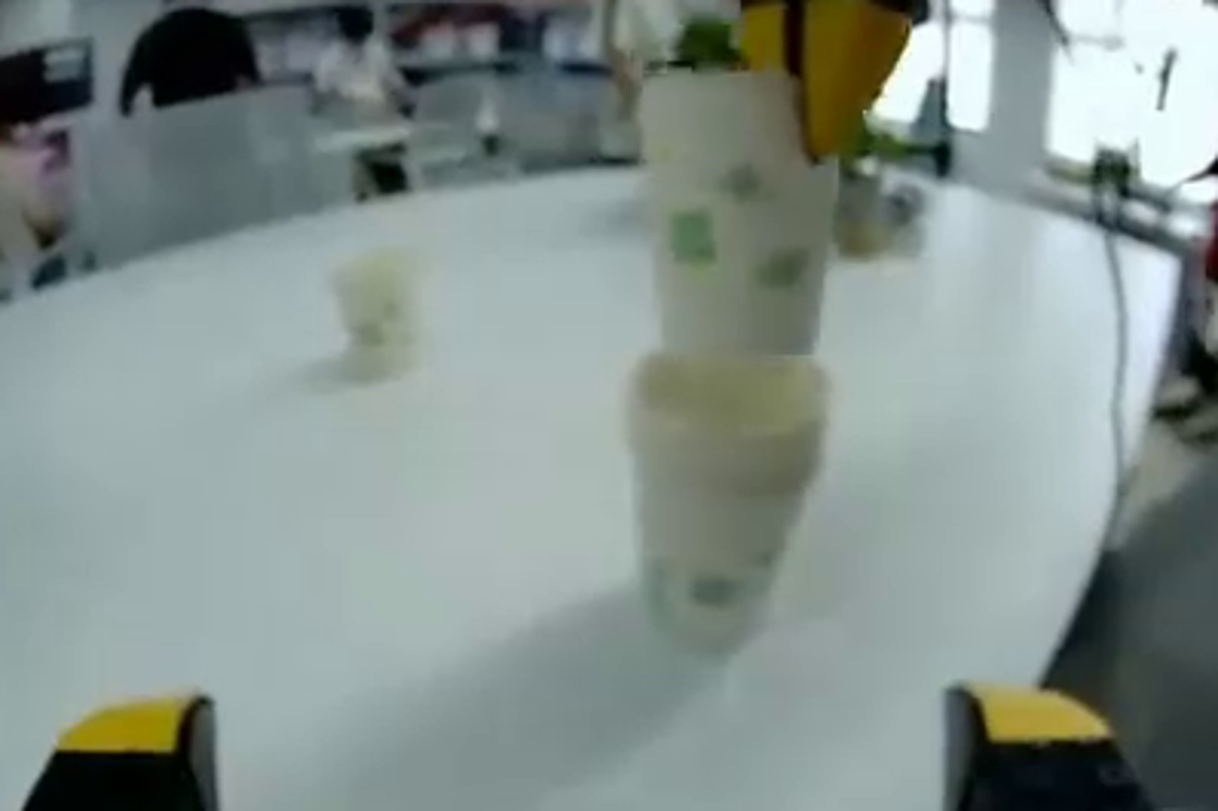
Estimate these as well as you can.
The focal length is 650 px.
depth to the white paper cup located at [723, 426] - 19.9 cm.
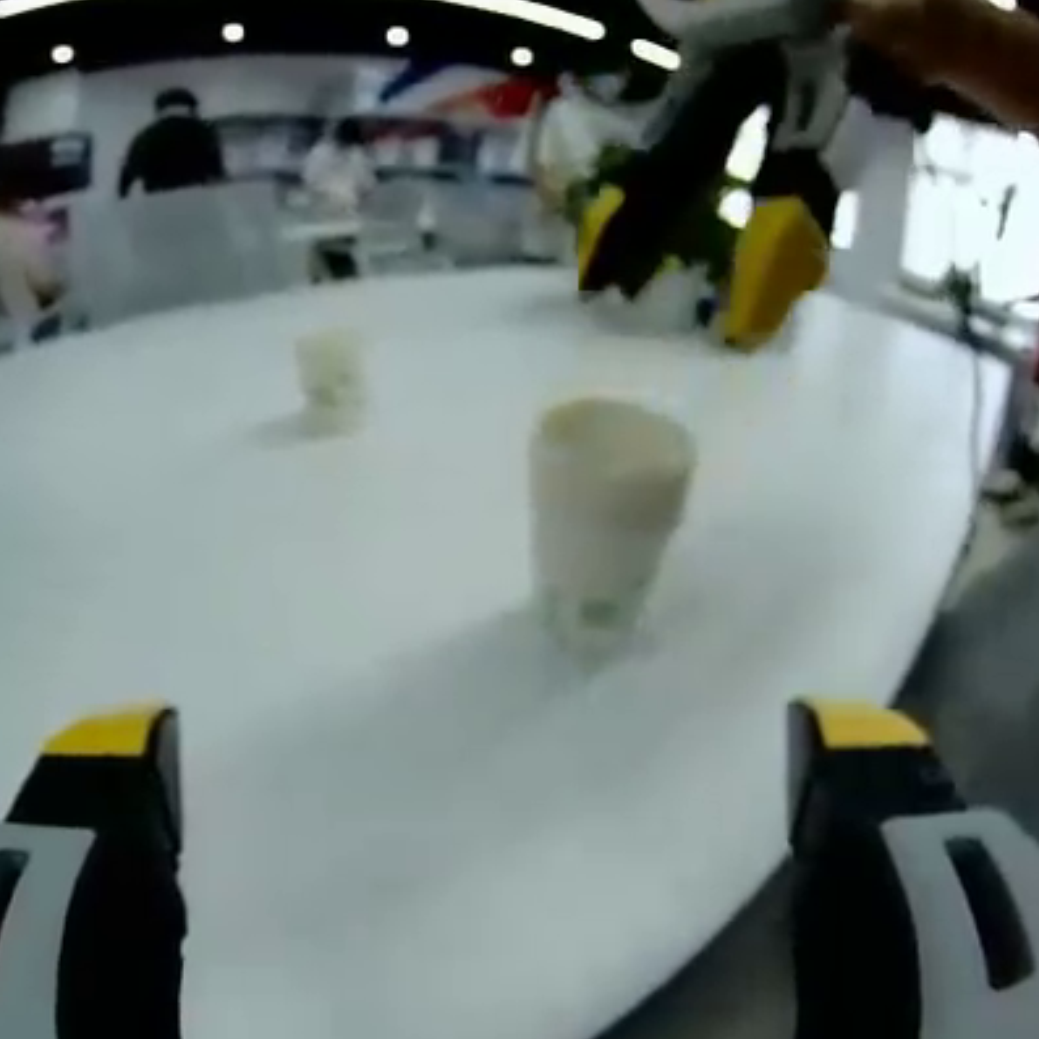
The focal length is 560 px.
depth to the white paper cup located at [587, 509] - 21.4 cm.
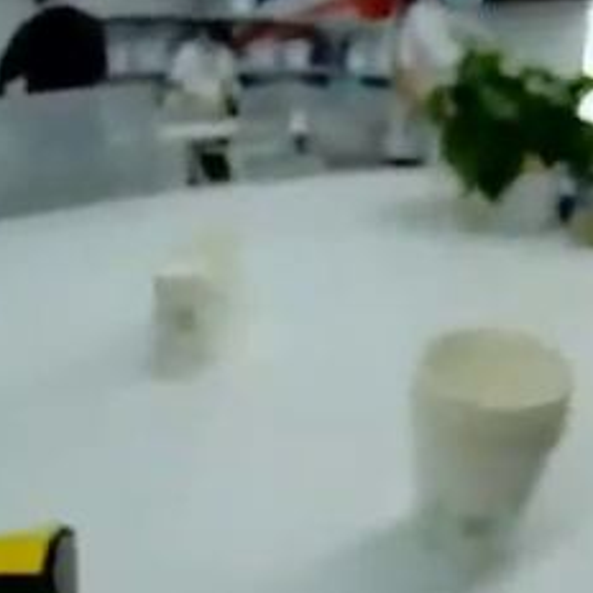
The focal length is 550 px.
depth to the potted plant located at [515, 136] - 79.3 cm.
